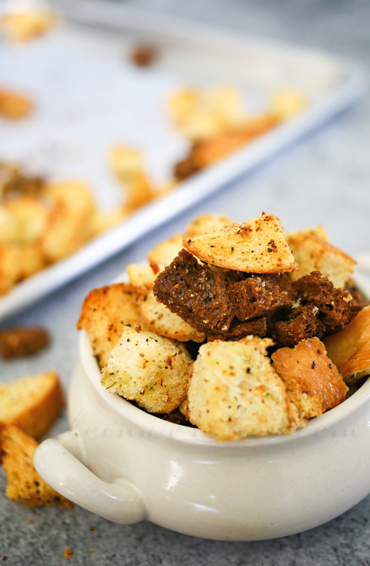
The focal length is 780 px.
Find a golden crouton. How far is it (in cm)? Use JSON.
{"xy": [239, 391], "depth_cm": 24.3}
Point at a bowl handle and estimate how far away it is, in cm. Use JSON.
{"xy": [86, 482], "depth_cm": 25.6}
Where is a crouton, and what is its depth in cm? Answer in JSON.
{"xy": [245, 246], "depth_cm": 26.4}
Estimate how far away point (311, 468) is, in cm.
25.4
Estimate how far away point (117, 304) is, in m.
0.288
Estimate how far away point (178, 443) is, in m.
0.251
